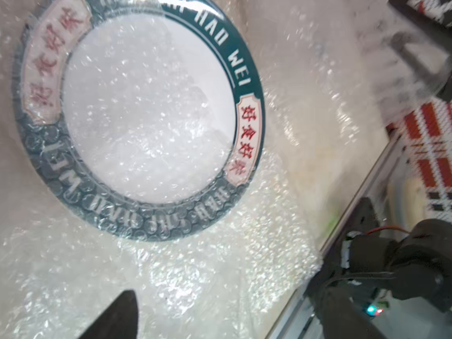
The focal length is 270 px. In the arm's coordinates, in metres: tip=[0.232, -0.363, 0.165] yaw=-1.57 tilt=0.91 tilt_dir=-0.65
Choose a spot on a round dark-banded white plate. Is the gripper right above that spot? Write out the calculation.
Round dark-banded white plate: at (196, 57)
Where the gripper would land: (113, 257)
Gap right in the picture ~ 0.062 m
Gap up in the picture ~ 0.175 m
Picture right, in the arm's axes = (cos(yaw), sin(yaw)) = (cos(-1.57), sin(-1.57)) = (0.001, -1.000)
Picture up, in the arm's axes = (-sin(yaw), cos(yaw)) = (1.000, 0.001)
Move = gap right * picture right + gap up * picture up = 0.062 * (0.001, -1.000) + 0.175 * (1.000, 0.001) = (0.175, -0.062) m
Target = tip + move = (0.232, -0.363) + (0.175, -0.062) = (0.407, -0.425) m
Distance to move = sqrt(0.175**2 + (-0.062)**2) = 0.186 m
Lined up (within 0.02 m)? 0.186 >= 0.02, so no
